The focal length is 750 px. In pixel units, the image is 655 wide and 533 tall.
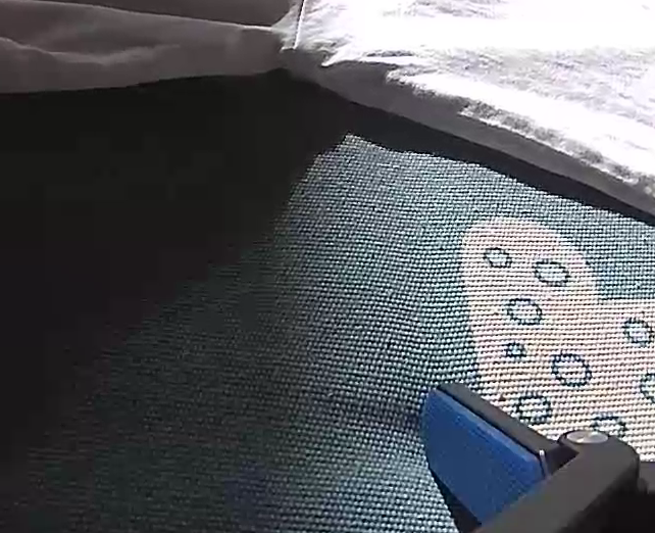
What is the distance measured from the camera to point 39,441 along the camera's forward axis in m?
0.143

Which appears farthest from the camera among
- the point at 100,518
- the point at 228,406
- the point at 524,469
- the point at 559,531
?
the point at 228,406

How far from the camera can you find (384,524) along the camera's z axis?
0.139m

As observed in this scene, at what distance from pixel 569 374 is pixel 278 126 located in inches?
4.24

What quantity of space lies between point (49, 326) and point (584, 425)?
0.120 meters

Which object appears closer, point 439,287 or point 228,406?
point 228,406

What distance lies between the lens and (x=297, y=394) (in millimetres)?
157

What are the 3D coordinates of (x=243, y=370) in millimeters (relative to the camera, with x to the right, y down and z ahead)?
(-17, 22, 160)

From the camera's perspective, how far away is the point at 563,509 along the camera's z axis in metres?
0.077

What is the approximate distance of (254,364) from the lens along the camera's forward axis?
161 millimetres

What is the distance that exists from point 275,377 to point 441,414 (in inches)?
1.45

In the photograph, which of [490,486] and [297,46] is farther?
[297,46]

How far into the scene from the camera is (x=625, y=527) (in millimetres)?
86

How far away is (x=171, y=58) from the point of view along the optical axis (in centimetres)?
19.8

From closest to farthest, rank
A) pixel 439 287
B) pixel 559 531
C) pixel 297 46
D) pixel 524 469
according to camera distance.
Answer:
pixel 559 531, pixel 524 469, pixel 439 287, pixel 297 46

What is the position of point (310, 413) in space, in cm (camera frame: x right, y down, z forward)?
(-0.3, 3.0, 15.4)

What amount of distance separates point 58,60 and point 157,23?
0.036 meters

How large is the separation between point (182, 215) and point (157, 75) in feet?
0.131

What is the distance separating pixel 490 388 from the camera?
16.2 centimetres

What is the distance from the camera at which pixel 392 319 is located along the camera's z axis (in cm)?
17.3

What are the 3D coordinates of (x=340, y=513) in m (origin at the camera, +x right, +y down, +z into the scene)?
(0.004, 0.046, 0.139)

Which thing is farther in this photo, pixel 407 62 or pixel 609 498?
pixel 407 62

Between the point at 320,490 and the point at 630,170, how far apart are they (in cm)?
12.6
